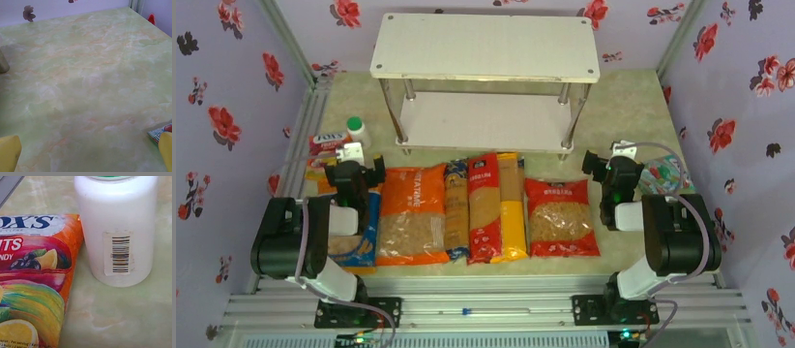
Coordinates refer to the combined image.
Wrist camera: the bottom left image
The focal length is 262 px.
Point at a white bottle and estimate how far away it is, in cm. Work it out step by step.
Pixel: (117, 208)
Opposite edges: (78, 202), (156, 202)
Apparent size = 156 - 78 = 78 px
True size ~ 4.5 cm
Distance = focal length * true size / apparent size = 262 * 4.5 / 78 = 15.1 cm
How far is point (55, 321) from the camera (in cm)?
16.0
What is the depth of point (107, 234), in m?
0.155
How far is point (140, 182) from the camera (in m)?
0.135
